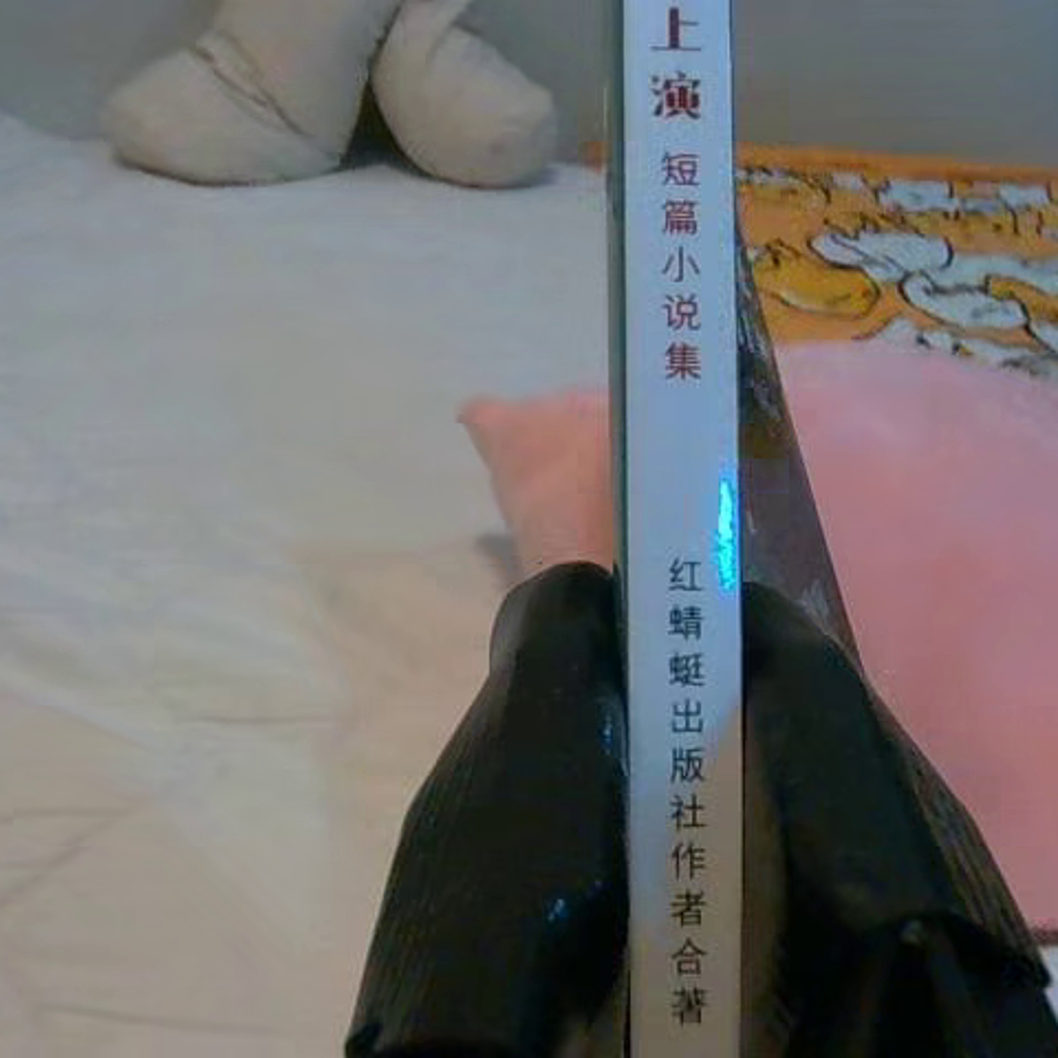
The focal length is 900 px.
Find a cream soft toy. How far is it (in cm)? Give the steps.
Position in the image: (256, 104)
Endpoints: (115, 93), (547, 93)
Apparent span = 547 - 115 = 432 px
Real span: about 44.8 cm
Distance = focal length * real span / apparent span = 900 * 44.8 / 432 = 93.3 cm
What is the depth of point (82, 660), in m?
0.36
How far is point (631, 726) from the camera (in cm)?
7.3
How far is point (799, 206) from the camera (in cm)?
100.8
